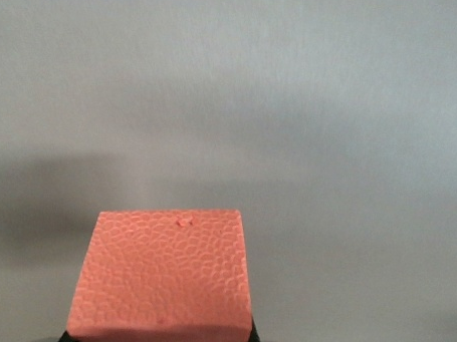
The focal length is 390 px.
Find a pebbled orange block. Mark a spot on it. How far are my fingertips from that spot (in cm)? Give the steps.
Where the fingertips would meet: at (166, 332), depth ≈ 16.4 cm
Pebbled orange block: at (160, 319), depth ≈ 11.7 cm
Forward = object depth - fingertip depth = 11.7 - 16.4 = -4.7 cm
Right of the fingertips ≈ 0.1 cm
Down from the fingertips ≈ -2.2 cm
Distance = √(forward² + right² + down²) = √((-4.7)² + 0.1² + (-2.2)²) = 5.2 cm
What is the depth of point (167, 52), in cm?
23.9
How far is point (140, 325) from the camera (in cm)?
11.6
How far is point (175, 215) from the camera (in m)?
0.16
